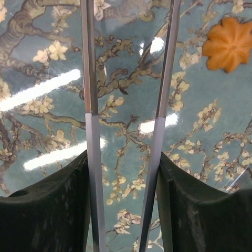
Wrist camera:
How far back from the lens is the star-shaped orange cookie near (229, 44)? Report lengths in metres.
Approximately 0.164 metres.
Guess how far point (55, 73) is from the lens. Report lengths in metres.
Approximately 0.177 metres.
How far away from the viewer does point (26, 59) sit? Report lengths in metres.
Approximately 0.173 metres.
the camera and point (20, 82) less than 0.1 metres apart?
Nope.
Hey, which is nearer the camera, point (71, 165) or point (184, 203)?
Point (184, 203).
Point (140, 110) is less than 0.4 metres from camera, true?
Yep.
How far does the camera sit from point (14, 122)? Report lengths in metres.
Approximately 0.193 metres.
